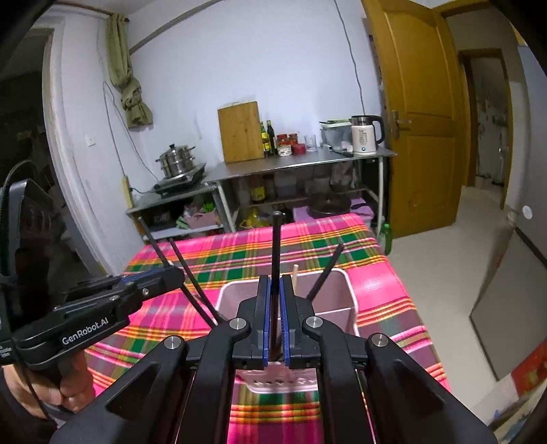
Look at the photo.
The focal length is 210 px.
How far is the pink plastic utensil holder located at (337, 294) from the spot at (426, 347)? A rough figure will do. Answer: 188 mm
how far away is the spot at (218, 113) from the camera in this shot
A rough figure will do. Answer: 1388 mm
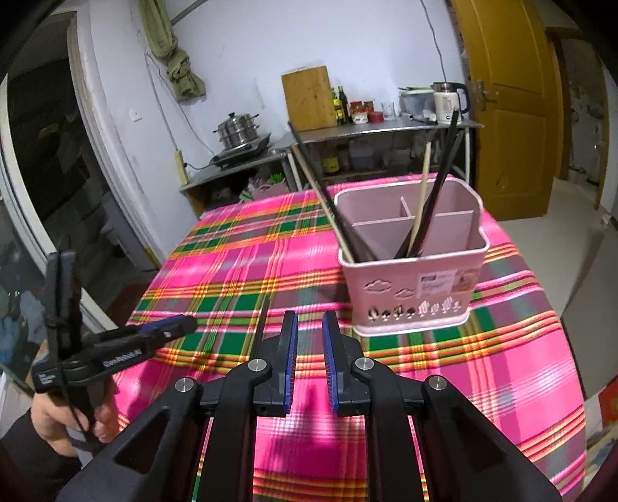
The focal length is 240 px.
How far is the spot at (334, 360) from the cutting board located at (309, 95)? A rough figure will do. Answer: 1637 mm
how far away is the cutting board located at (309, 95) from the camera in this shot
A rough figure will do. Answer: 1288 mm
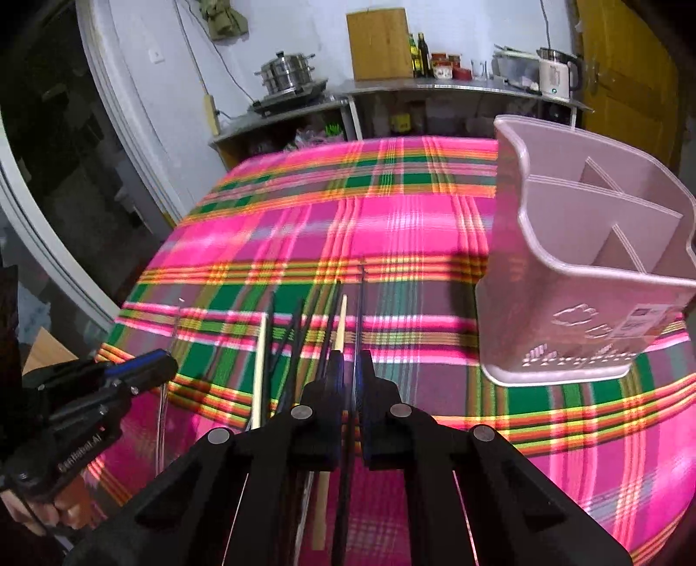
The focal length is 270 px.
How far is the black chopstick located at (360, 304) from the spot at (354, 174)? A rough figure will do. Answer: 241 mm
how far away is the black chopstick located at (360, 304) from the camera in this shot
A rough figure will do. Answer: 223 mm
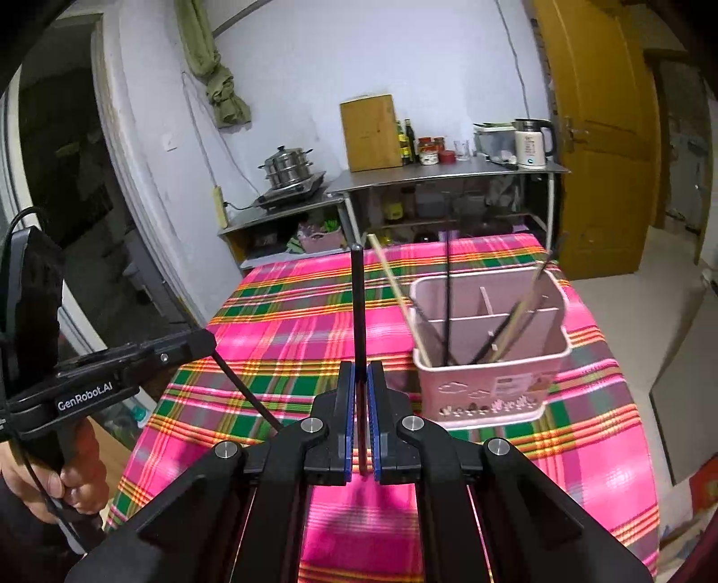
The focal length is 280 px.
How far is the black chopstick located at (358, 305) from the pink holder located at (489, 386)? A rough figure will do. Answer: 189 mm
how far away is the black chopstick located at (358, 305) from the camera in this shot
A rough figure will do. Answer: 104 mm
